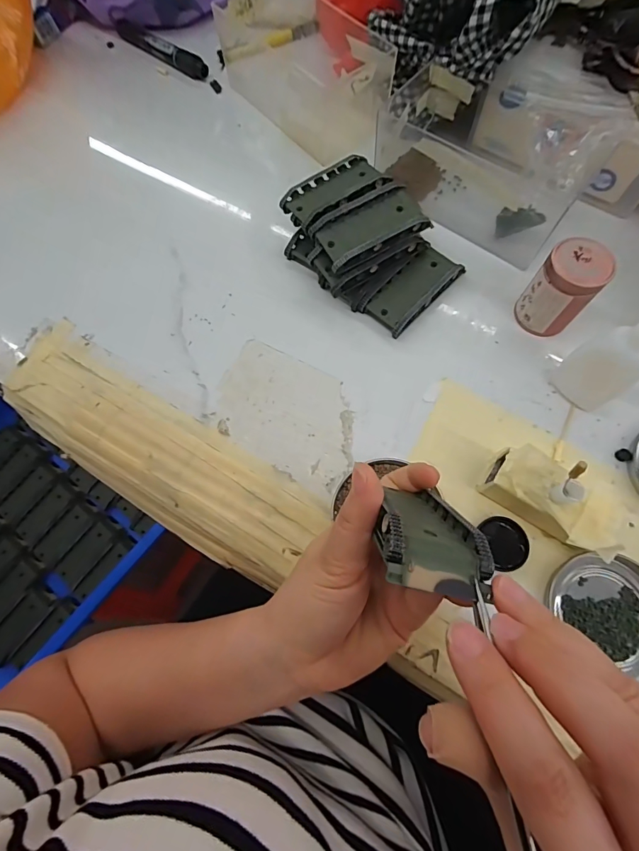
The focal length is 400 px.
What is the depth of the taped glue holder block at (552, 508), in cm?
26.7
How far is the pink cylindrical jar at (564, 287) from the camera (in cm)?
31.3
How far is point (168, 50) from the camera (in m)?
0.462
